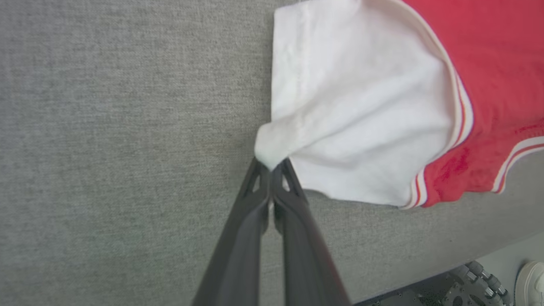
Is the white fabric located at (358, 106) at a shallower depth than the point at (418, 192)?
Yes.
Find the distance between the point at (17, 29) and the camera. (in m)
About 0.094 metres.
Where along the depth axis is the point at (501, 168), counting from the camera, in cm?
About 18.9 centimetres.
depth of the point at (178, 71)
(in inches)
About 4.5 inches.
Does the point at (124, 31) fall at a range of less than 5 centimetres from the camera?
No.
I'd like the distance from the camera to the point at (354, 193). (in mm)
About 143 millimetres.
